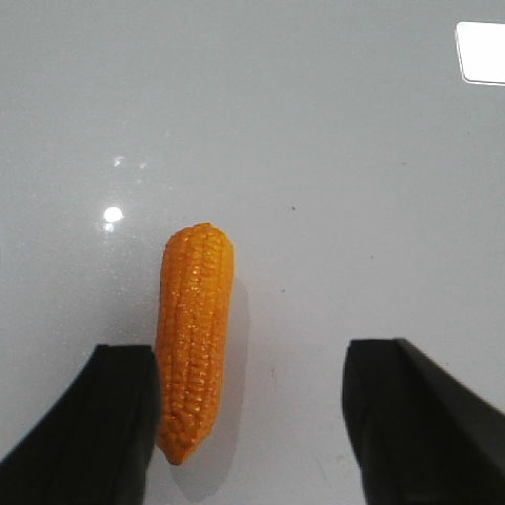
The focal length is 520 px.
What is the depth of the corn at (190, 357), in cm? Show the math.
Real size ~ 13.3 cm
Edges: (182, 461), (201, 224)
Size in pixels = sqrt((201 - 182)**2 + (461 - 224)**2) = 238 px
Distance from the camera = focal length * real size / size in pixels = 520 * 13.3 / 238 = 29.1 cm
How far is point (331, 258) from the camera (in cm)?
35.5
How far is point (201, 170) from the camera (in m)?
0.386
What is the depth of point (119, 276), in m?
0.346
